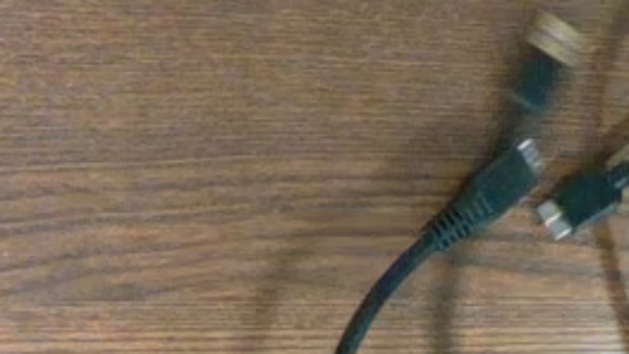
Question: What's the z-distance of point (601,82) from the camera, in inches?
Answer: approximately 9.9 in

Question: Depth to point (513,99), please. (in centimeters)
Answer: approximately 24.8 cm

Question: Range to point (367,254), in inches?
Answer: approximately 9.5 in

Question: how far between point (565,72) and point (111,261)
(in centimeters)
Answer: approximately 15.1 cm

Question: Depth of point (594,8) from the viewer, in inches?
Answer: approximately 9.9 in

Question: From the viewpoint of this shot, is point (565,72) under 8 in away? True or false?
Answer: false

